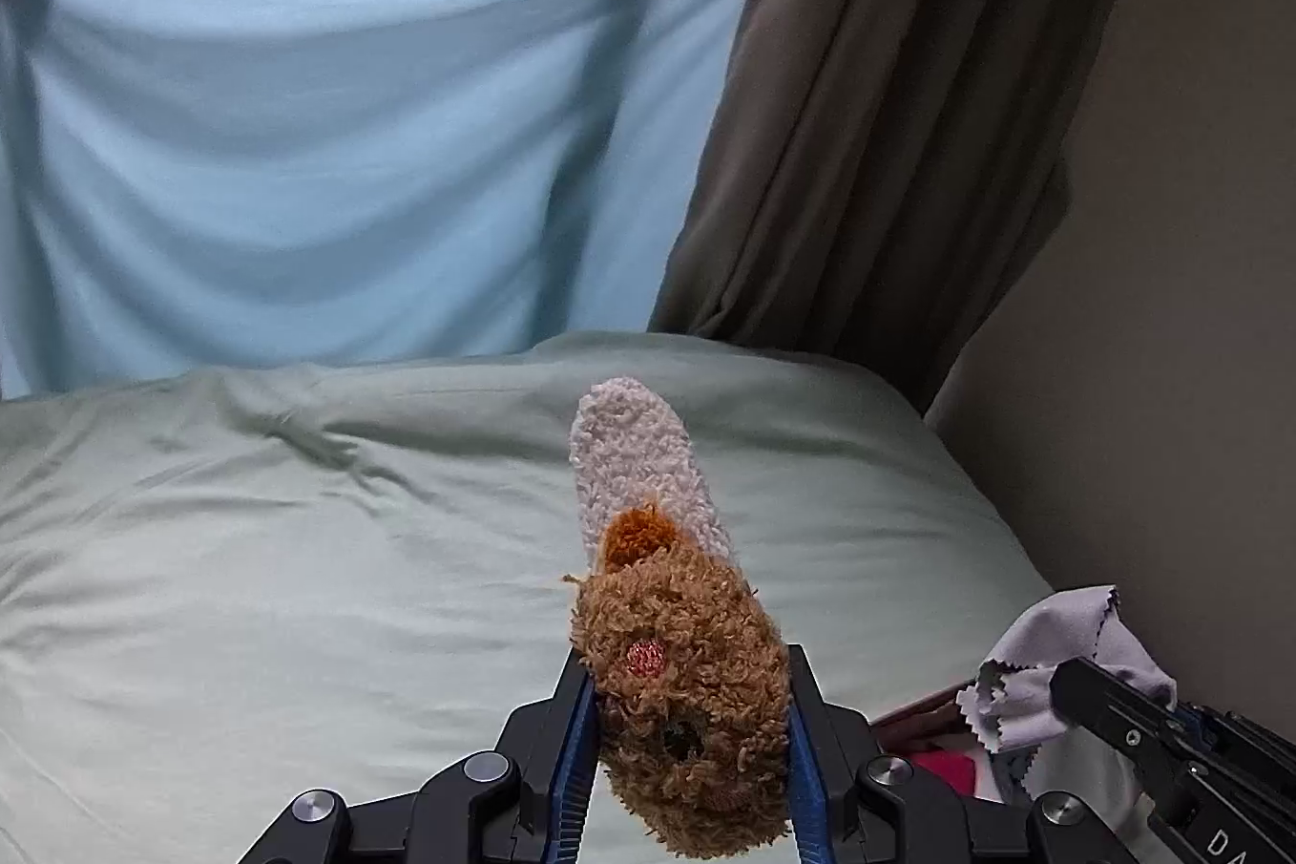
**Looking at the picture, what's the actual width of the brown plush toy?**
Approximately 4 cm.

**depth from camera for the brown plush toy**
Approximately 10 cm.

